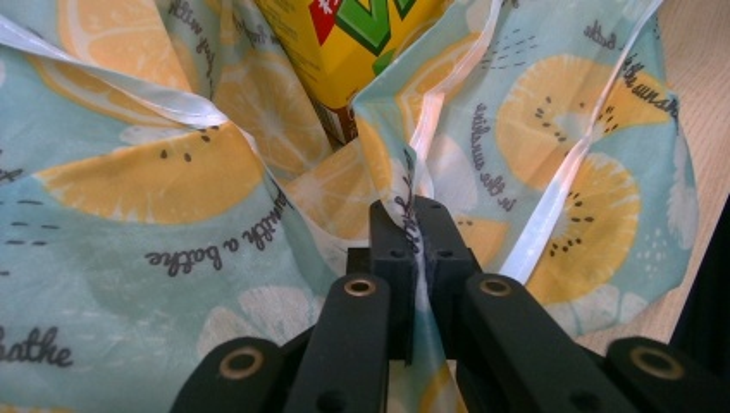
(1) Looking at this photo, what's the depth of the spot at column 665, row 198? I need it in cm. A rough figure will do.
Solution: 10 cm
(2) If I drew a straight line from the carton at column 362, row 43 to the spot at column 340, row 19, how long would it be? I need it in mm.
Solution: 11 mm
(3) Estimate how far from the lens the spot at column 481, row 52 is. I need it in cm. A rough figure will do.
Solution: 12 cm
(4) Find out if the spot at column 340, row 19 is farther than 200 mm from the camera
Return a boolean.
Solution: false
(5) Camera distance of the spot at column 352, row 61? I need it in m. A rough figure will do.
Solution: 0.11 m
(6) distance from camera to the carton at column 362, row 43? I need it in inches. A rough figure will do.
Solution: 5 in
